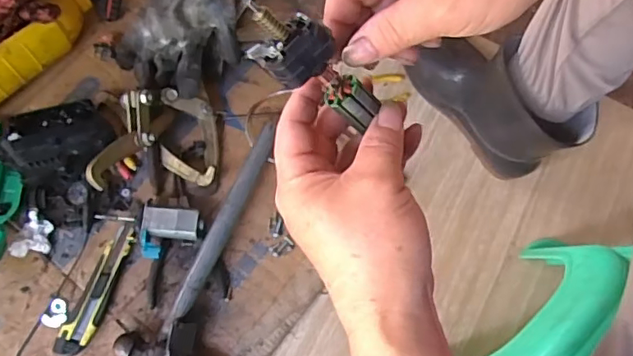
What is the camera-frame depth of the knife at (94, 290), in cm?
65.0
